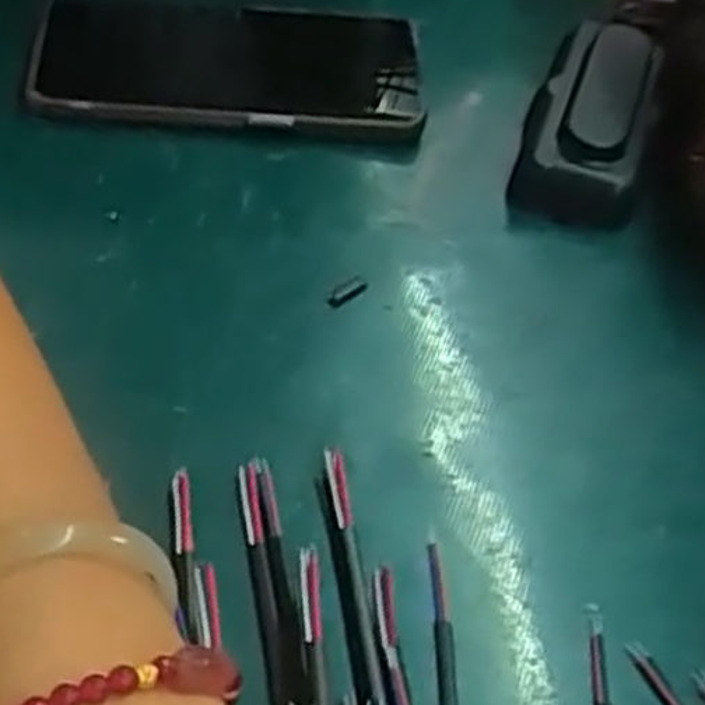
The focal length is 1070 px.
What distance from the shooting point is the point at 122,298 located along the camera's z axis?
1.282 feet

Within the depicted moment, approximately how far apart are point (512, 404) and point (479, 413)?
15 millimetres

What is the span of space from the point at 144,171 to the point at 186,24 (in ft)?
0.375

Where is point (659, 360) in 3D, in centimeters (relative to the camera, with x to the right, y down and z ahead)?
(11.4, 0.4, 41.5)

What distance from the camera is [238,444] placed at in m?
0.356

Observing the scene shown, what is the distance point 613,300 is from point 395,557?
0.152 m

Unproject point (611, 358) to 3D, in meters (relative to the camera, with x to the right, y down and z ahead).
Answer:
(0.096, 0.004, 0.412)

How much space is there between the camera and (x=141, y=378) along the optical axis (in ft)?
1.189

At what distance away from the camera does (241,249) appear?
1.358ft

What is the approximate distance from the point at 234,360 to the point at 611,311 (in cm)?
14.8

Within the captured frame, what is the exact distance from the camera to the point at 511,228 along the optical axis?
44.4 centimetres

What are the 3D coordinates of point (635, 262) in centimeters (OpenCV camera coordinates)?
(10.9, -3.3, 43.7)

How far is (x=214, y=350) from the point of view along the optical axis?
1.242ft

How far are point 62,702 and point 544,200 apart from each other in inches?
12.16

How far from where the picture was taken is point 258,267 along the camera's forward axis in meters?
0.410

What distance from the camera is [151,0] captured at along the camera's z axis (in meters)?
0.516

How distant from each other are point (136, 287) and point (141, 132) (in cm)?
8.4

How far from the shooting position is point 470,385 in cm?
38.8
